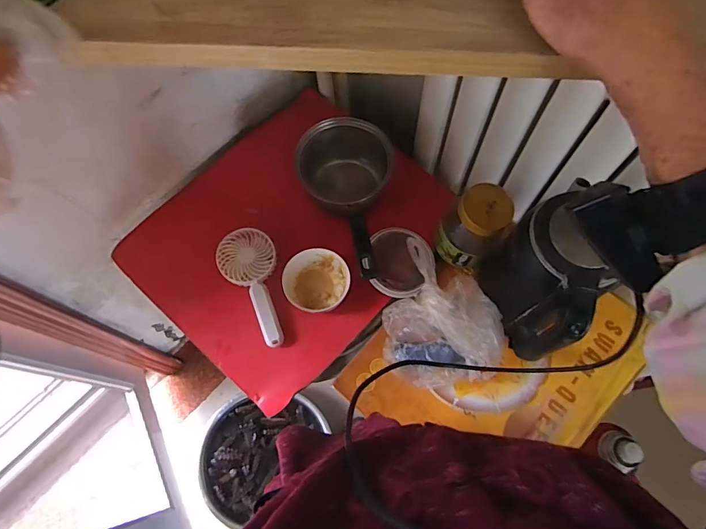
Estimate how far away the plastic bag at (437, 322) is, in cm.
65.7
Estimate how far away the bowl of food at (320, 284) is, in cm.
70.6
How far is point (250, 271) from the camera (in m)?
0.69
